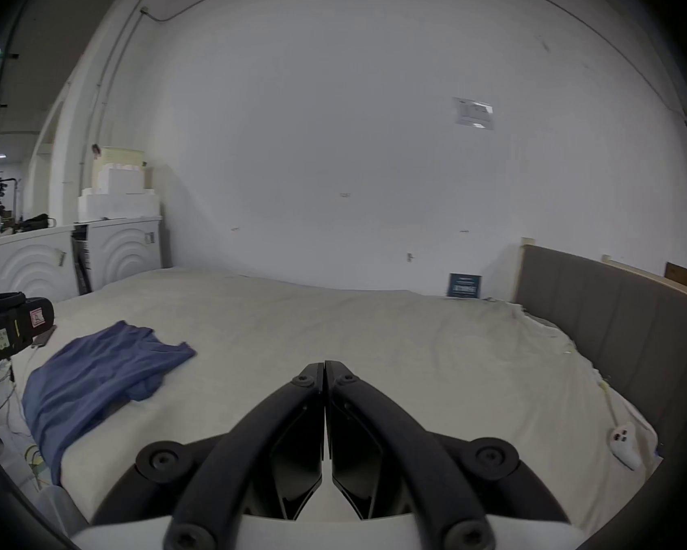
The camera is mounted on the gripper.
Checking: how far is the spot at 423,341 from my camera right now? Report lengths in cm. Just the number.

64.4

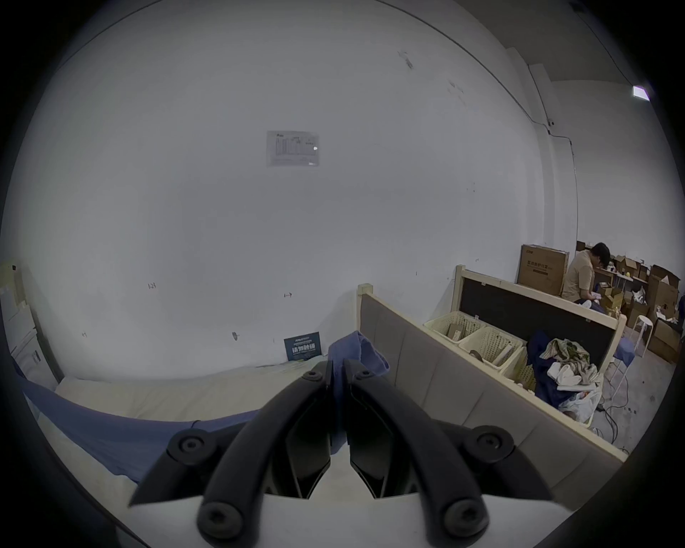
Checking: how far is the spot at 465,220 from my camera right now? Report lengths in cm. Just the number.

124.9

